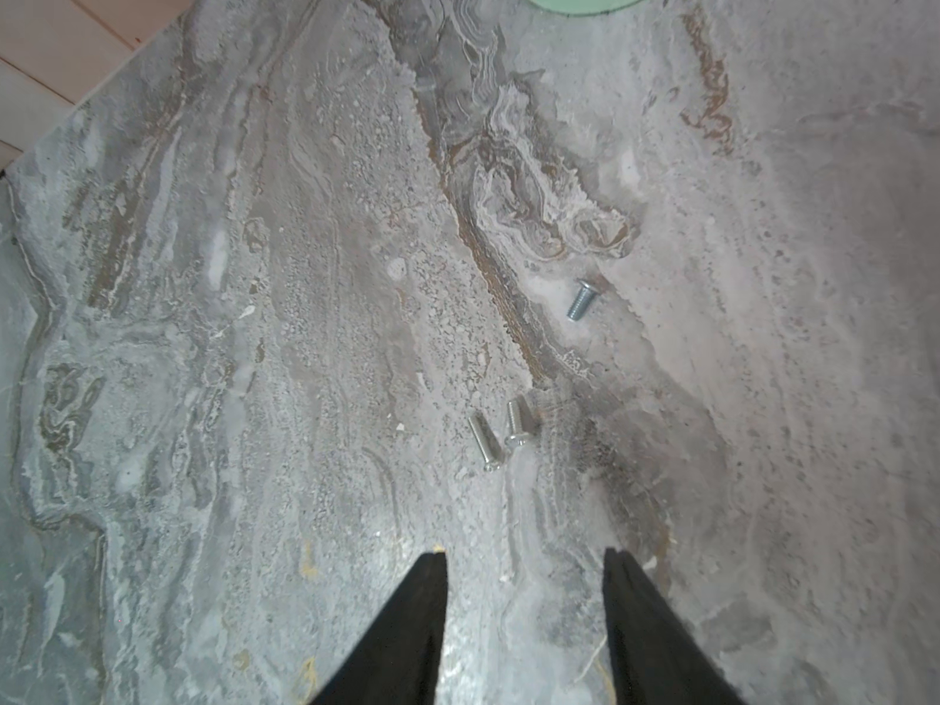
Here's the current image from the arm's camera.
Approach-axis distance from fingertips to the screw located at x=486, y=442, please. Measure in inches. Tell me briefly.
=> 2.5 inches or so.
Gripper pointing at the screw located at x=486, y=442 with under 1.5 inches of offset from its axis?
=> yes
